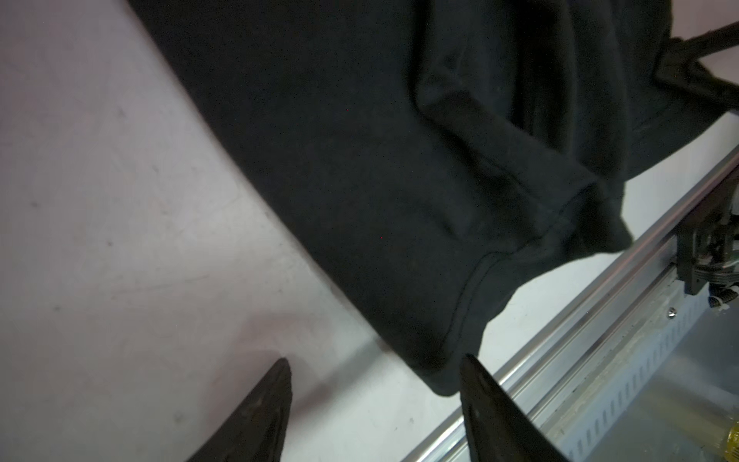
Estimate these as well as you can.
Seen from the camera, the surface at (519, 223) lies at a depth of 11 centimetres.
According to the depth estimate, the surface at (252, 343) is 9 centimetres from the camera.
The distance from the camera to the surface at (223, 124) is 7 centimetres.
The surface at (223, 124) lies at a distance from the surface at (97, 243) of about 4 centimetres.
